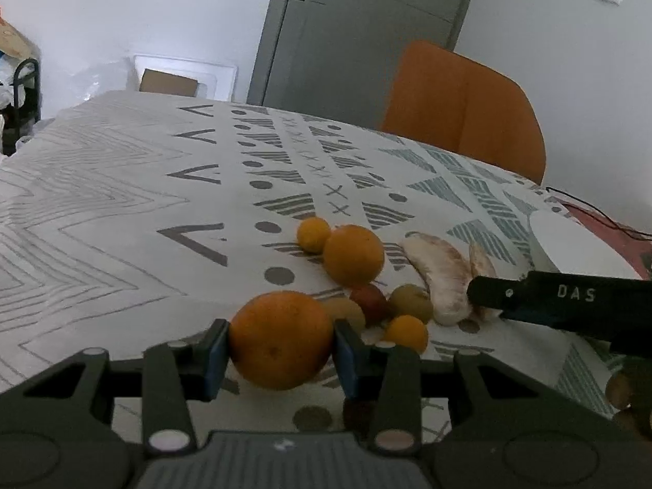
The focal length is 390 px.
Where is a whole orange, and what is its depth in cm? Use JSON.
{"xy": [354, 251], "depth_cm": 22.5}
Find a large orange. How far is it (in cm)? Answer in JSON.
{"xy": [282, 331], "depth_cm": 12.4}
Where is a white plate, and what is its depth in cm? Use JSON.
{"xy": [563, 247], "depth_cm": 34.5}
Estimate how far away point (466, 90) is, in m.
0.780
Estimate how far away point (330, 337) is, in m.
0.130
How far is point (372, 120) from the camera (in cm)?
173.2
